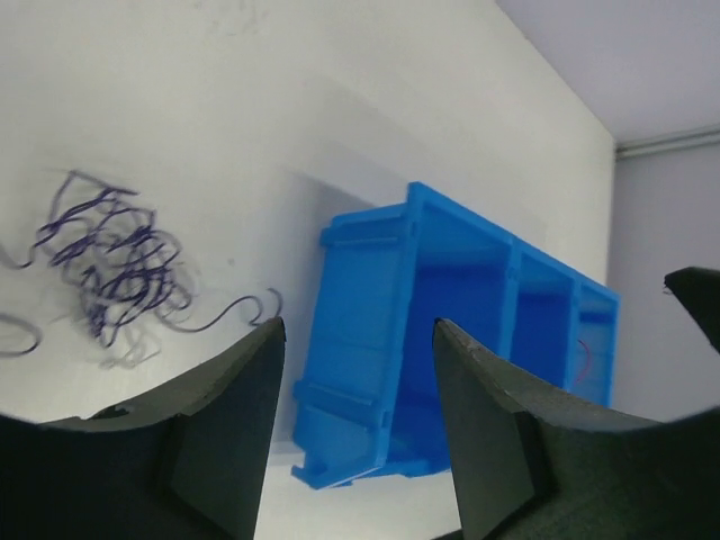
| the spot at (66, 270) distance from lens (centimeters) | 27.0 |
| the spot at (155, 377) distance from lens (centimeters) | 30.6 |
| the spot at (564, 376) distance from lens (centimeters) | 50.4 |
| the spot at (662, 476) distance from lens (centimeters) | 4.1 |
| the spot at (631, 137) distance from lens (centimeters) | 91.8 |
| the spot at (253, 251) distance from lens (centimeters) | 35.7 |
